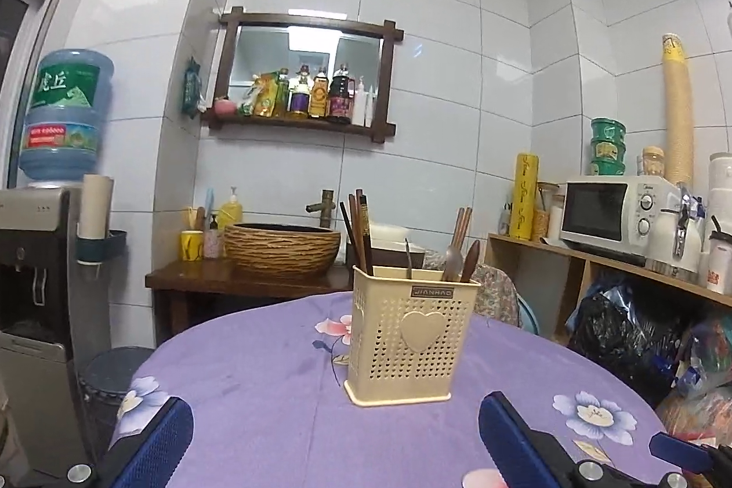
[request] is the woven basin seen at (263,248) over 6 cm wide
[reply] yes
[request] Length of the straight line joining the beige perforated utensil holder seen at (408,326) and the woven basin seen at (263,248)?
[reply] It comes to 69.8 cm.
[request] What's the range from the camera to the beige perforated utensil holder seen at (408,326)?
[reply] Looks like 38.4 cm.
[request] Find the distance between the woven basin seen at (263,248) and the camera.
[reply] Around 99.7 cm.
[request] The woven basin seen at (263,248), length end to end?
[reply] I'd put the woven basin seen at (263,248) at 34.7 cm.
